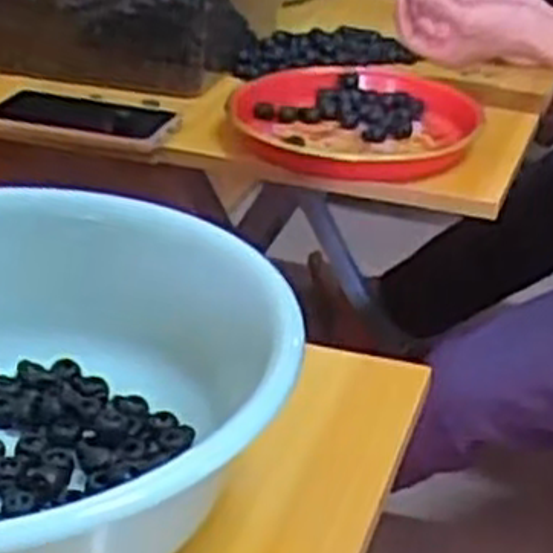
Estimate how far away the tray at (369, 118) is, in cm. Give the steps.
Opposite edges: (228, 121), (482, 121)
Physical span ~ 22.9 cm
Apparent span = 482 - 228 = 254 px
Focal length ~ 1080 px
Distance from the camera = focal length * physical span / apparent span = 1080 * 22.9 / 254 = 97.4 cm
